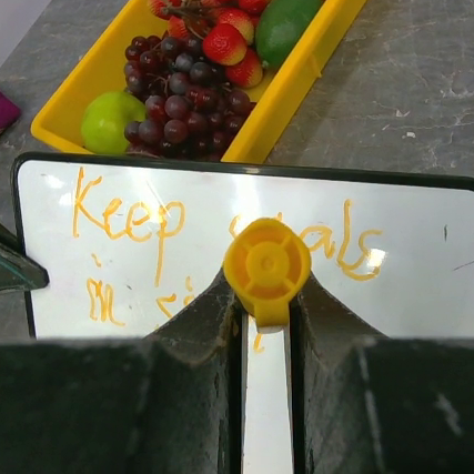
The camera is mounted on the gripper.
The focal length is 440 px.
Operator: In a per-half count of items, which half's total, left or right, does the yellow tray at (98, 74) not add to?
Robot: Right
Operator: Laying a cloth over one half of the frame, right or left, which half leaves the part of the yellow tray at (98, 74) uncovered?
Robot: Right
